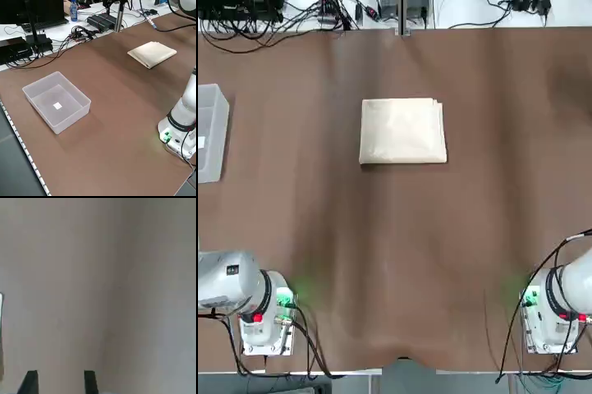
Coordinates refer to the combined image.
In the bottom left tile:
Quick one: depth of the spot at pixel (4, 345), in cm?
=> 54.7 centimeters
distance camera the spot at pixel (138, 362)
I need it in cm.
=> 54.7 centimeters
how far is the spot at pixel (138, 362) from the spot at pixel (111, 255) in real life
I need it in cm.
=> 25.8 centimeters
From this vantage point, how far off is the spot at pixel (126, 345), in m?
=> 0.544 meters
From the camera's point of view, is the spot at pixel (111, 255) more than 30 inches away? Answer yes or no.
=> no
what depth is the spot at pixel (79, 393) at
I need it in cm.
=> 55.6 centimeters
